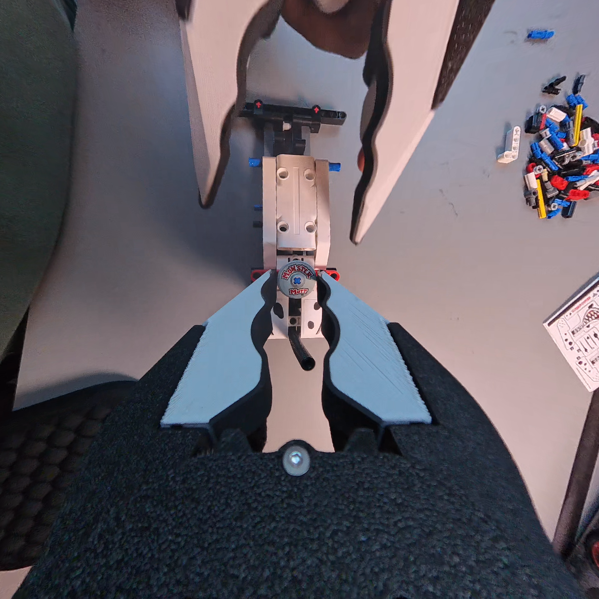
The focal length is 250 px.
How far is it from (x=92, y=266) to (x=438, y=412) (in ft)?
0.86

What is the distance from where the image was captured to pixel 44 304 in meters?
0.21

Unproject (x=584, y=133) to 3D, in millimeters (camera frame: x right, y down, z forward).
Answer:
(281, -164, 248)

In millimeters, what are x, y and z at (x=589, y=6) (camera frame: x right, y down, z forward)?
(291, -294, 252)

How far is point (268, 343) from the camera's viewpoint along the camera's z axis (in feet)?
0.78

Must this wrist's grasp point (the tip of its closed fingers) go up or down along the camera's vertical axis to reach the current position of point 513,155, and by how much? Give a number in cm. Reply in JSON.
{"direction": "up", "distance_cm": 12.7}

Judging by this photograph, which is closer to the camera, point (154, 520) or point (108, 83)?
point (154, 520)

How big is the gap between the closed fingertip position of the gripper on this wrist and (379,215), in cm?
13.6

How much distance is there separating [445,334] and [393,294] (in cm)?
7.2

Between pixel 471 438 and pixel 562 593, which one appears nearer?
pixel 562 593

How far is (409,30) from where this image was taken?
9.0cm

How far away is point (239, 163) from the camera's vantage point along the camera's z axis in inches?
8.72

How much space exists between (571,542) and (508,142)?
0.47m

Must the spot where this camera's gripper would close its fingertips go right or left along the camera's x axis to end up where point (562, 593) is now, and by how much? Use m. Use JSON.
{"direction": "right", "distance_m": 0.041}

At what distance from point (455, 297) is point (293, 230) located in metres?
0.20

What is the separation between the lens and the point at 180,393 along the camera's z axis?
7.0 cm

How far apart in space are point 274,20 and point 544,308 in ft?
1.14

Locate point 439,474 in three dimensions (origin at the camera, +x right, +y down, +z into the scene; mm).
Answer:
(29, 37, 53)

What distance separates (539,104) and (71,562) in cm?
42.5

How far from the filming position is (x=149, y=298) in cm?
22.0

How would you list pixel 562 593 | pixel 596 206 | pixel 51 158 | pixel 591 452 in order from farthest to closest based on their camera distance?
pixel 591 452 > pixel 596 206 > pixel 51 158 > pixel 562 593

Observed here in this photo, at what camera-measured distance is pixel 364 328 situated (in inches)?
3.67

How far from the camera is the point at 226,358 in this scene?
81mm

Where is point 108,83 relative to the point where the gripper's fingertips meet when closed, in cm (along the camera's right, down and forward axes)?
(-15.5, -16.0, 5.1)

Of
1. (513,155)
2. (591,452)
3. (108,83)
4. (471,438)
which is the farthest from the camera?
(591,452)

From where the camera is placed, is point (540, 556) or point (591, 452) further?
point (591, 452)

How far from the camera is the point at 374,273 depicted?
24.6 centimetres
